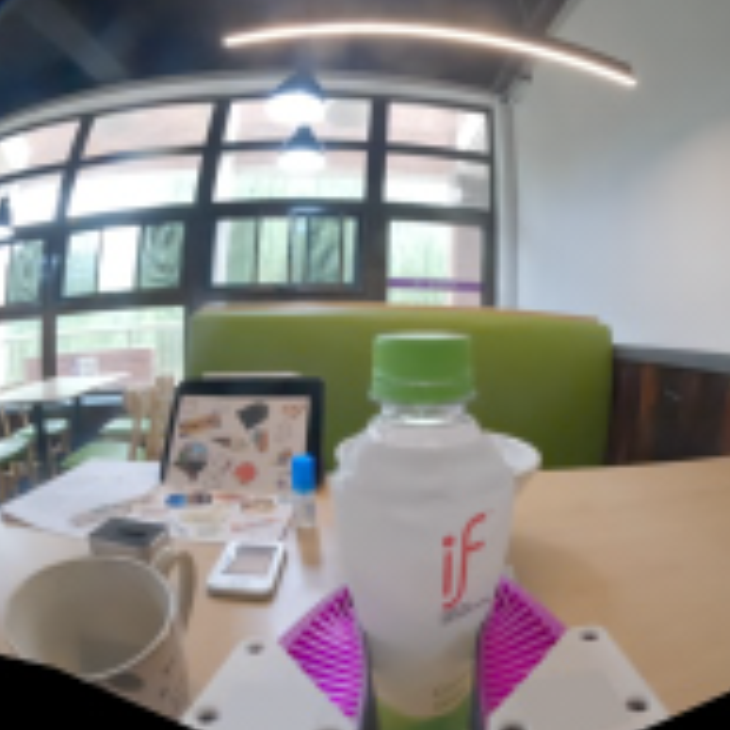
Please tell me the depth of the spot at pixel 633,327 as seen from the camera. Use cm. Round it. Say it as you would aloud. One hundred forty-six centimetres
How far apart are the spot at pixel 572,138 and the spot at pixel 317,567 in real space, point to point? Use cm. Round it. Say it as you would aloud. Two hundred forty-three centimetres
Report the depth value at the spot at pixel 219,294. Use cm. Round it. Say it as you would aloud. Two hundred ninety-five centimetres
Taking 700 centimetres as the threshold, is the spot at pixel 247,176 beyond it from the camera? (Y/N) N
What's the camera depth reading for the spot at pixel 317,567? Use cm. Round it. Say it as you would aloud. Thirty-five centimetres
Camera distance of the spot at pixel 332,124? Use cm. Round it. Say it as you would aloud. Two hundred ninety-nine centimetres
